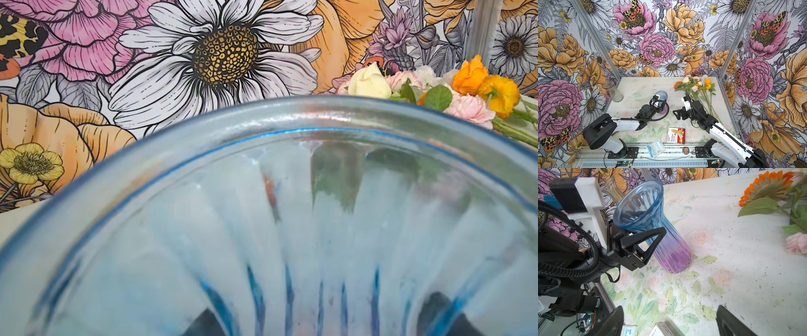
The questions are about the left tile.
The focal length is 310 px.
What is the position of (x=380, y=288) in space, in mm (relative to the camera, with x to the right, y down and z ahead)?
(30, 30, 84)

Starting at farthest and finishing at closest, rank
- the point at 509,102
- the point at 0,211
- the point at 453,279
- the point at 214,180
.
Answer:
1. the point at 0,211
2. the point at 509,102
3. the point at 214,180
4. the point at 453,279

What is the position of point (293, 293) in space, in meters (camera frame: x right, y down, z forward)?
(0.007, 0.031, 0.088)

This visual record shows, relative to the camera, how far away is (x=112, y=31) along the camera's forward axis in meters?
0.438

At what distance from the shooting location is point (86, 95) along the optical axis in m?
0.465

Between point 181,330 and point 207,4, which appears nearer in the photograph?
point 181,330

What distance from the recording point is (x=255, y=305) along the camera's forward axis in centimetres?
8.0

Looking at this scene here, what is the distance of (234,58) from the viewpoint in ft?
1.633

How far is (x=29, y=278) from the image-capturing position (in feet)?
0.190

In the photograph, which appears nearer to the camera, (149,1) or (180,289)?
(180,289)

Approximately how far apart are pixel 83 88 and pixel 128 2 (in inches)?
4.76

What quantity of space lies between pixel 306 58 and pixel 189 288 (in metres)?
0.507

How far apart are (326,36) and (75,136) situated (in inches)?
15.71

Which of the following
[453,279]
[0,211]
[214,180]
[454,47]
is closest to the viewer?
[453,279]

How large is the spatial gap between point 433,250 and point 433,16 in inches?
26.22

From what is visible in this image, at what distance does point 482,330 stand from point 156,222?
0.242ft

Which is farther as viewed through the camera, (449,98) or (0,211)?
(0,211)

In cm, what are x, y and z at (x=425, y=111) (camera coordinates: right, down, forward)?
(4.9, -1.7, 9.0)

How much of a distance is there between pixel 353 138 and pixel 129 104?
457 mm

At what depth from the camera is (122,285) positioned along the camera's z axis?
69 mm

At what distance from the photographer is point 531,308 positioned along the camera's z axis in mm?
50

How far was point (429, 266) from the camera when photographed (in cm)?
7.2

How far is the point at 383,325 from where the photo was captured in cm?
8.0
